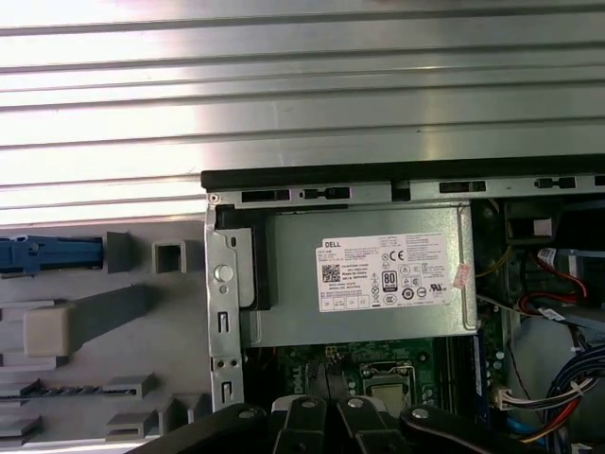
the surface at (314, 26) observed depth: 382 millimeters
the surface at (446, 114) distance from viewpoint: 384 millimeters
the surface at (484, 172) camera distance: 210 millimeters
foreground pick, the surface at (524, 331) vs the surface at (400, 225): The surface at (400, 225)
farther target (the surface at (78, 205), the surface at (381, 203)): The surface at (78, 205)
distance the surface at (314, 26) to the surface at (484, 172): 263 millimeters
